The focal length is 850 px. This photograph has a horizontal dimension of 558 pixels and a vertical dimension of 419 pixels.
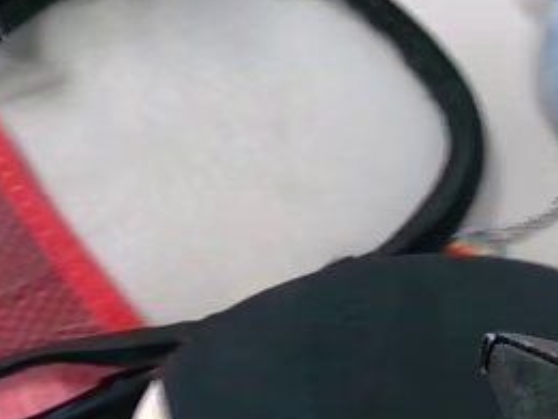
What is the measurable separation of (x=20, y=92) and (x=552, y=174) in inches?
7.26

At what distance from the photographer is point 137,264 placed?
25.8 cm

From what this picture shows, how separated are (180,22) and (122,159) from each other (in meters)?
0.068

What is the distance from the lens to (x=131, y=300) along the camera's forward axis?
0.816 ft

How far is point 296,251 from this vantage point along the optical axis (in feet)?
0.887

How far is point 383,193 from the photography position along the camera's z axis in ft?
0.949

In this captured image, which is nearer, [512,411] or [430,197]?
[512,411]

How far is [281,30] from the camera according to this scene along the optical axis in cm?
32.7

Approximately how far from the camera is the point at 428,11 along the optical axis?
349 mm

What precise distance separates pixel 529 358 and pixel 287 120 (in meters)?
0.206

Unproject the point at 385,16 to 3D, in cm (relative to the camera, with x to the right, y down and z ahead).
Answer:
(3.8, -7.1, 33.4)

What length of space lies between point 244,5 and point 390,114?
7.1 cm

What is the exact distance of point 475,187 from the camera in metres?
0.295

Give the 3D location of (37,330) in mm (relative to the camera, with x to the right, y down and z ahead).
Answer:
(-68, 34, 228)

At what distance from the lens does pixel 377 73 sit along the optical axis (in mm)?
323

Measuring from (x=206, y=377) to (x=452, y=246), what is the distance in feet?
0.359

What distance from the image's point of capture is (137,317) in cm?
24.2

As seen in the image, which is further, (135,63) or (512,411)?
(135,63)

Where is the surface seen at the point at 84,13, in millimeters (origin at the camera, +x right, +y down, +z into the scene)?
(-73, -73, 317)

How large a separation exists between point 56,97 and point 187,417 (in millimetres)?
136
